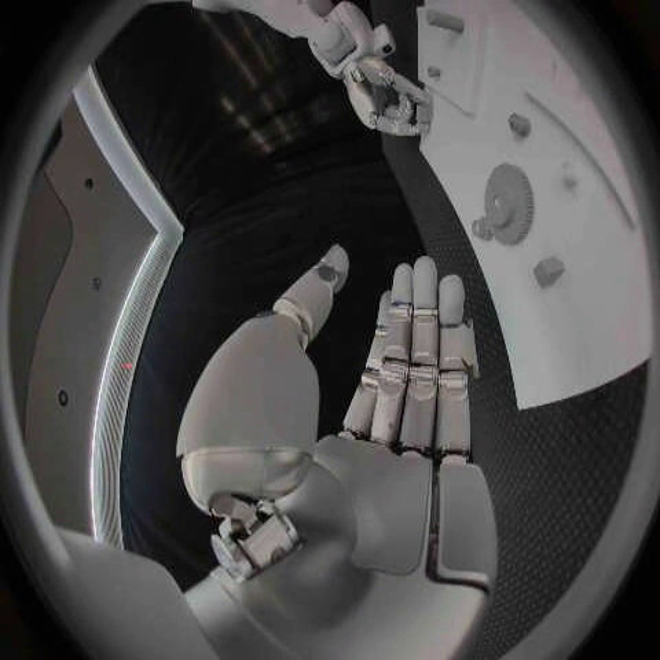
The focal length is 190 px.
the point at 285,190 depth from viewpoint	102.0cm
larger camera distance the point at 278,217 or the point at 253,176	the point at 253,176
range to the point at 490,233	14.5cm
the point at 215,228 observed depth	119.4cm
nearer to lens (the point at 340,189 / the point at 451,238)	the point at 451,238
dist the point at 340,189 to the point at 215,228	101.7cm
